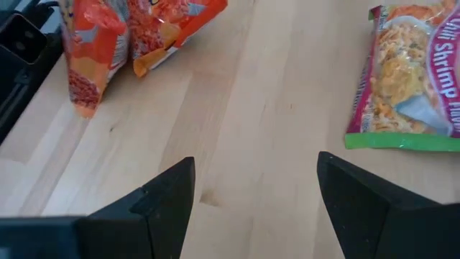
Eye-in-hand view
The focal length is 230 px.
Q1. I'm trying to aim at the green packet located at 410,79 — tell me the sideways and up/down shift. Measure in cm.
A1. 12.2 cm right / 3.0 cm up

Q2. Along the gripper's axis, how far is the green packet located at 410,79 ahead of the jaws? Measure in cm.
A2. 7.5 cm

